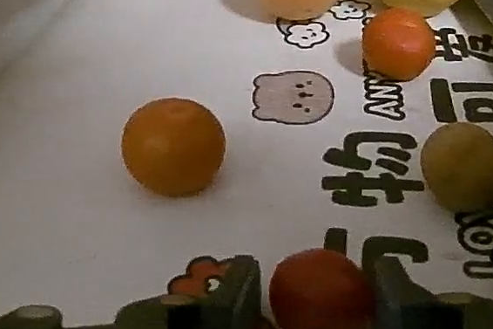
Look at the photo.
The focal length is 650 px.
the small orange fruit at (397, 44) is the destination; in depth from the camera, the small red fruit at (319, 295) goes farther
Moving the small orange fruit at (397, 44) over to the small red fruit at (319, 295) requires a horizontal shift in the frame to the left.
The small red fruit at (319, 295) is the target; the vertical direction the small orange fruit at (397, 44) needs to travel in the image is down.
